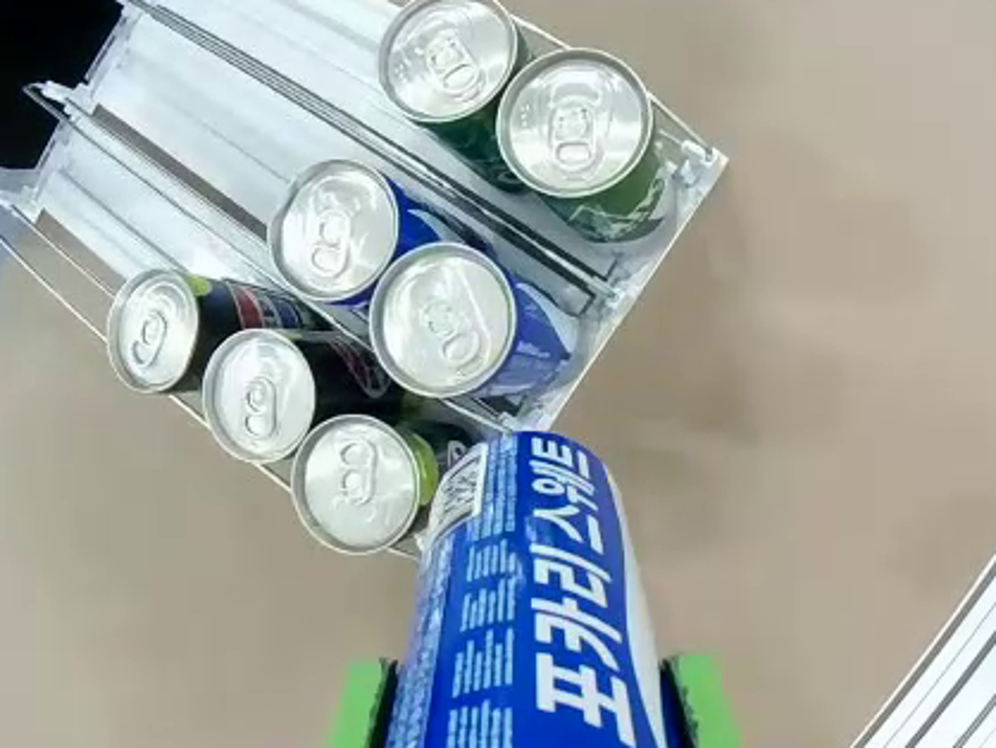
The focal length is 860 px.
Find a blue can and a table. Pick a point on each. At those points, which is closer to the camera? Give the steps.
Blue can: pixel (525, 591), depth ≈ 14.1 cm
Table: pixel (913, 139), depth ≈ 37.6 cm
Compare the depths: 14.1 < 37.6
Closer to the camera: blue can
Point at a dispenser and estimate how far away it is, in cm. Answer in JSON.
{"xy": [225, 34], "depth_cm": 44.9}
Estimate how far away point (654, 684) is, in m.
0.133
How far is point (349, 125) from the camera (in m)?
0.438
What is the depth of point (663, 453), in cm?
41.3
